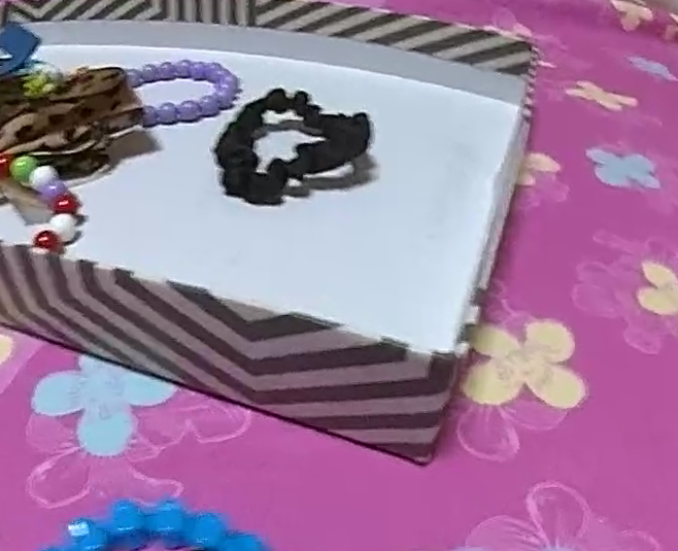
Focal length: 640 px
<question>Quick sanity check: the spot at [124, 140] more than 20 centimetres out from the camera?</question>
<answer>yes</answer>
<question>What's the length of the vector from the spot at [173, 352] to the spot at [509, 518]?</question>
<answer>8.9 centimetres</answer>
<question>What's the z-distance of the spot at [408, 519] from the camera?</question>
<answer>13.3 centimetres</answer>
